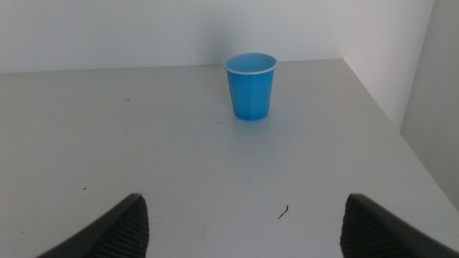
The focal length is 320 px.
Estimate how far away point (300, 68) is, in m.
0.593
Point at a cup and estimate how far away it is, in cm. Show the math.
Pixel: (250, 85)
Edge pixels: (251, 53), (251, 120)
Size in the image = 120 − 53 = 67 px
Physical size ≈ 9.3 cm
Depth = focal length × physical size ÷ size in the image = 320 × 9.3 ÷ 67 = 44.4 cm
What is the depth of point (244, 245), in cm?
27.7
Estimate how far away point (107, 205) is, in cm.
32.9
